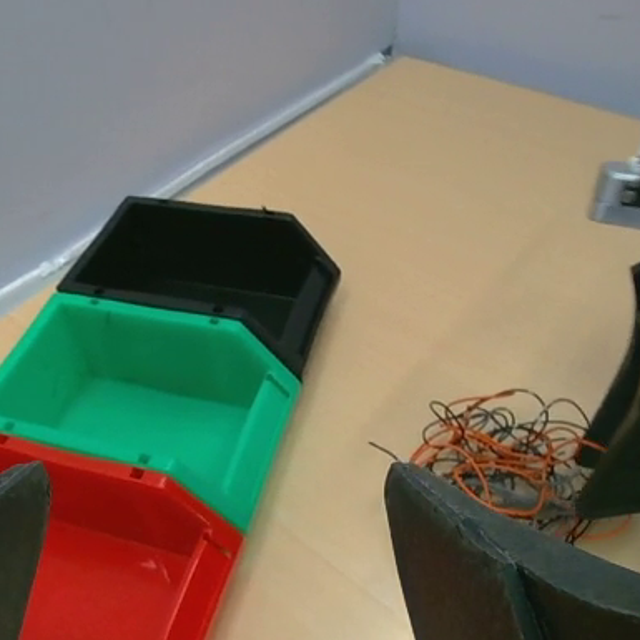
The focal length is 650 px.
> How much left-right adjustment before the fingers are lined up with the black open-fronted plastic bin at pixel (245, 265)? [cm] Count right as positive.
1.1
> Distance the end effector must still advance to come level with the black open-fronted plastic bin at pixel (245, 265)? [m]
0.342
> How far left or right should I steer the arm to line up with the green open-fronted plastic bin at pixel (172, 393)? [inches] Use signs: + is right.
-1.8
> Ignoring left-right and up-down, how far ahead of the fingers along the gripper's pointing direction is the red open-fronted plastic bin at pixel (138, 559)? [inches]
3.9
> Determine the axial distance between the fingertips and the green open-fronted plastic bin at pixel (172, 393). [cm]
23.1
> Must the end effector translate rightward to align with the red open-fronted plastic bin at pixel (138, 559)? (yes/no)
No.
